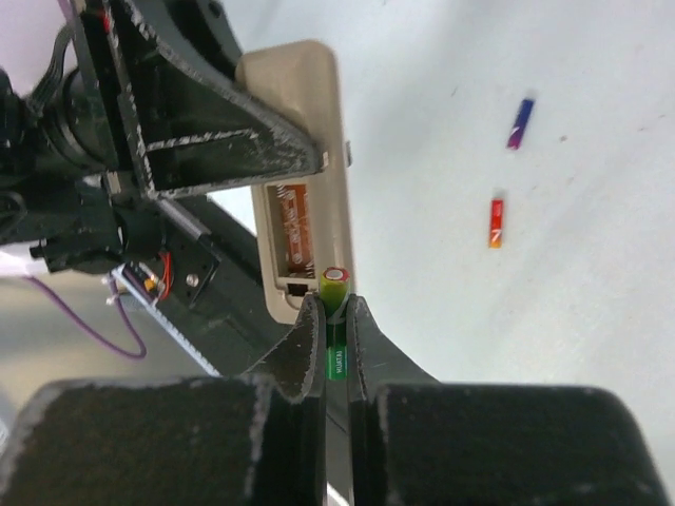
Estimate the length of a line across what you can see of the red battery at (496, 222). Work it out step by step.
Real span ~ 4.4 cm
Edge pixels: (494, 248), (498, 199)
Span in the image = sqrt((498 - 494)**2 + (248 - 199)**2) = 49 px
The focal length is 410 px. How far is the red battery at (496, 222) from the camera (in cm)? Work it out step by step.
Depth = focal length * real span / span in the image = 410 * 4.4 / 49 = 36.8 cm
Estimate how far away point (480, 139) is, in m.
0.376
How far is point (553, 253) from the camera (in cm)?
35.7
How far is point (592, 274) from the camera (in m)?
0.346
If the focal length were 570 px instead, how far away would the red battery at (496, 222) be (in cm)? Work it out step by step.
Depth = focal length * real span / span in the image = 570 * 4.4 / 49 = 51.2 cm
